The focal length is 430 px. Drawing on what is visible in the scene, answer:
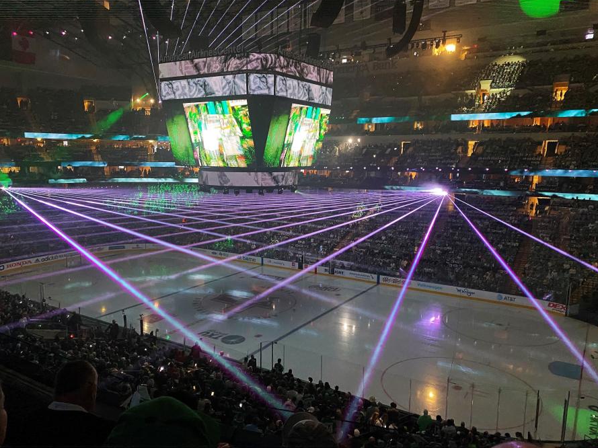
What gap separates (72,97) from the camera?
4021 centimetres

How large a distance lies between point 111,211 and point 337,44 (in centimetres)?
2461

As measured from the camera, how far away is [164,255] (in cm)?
3013

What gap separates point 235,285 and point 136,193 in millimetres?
17642

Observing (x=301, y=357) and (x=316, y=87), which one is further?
(x=316, y=87)

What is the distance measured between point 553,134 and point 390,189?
39.9ft

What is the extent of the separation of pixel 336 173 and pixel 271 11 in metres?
14.6

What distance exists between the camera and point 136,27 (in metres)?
31.4

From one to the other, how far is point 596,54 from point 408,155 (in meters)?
14.5

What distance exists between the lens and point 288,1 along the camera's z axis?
27.2 metres

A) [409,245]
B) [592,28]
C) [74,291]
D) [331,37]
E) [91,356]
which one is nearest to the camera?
[91,356]

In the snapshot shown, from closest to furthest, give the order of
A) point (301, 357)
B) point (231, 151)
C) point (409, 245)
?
1. point (301, 357)
2. point (231, 151)
3. point (409, 245)

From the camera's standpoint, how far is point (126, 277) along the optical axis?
24.1 m

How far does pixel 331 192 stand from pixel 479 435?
29.5m

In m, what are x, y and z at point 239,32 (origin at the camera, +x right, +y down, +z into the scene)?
(-4.70, -15.19, 34.03)

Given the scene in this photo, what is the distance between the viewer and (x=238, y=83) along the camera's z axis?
15451 millimetres

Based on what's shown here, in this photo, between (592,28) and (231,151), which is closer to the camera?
(231,151)

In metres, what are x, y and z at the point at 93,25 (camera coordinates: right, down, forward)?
(-11.57, -11.17, 24.00)

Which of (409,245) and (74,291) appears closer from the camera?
(74,291)

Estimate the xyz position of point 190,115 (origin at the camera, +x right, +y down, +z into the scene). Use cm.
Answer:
(-434, -435, 1710)

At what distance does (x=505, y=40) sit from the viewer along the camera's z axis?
113ft

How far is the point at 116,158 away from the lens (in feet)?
135

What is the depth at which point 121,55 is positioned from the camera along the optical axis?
39.8 m
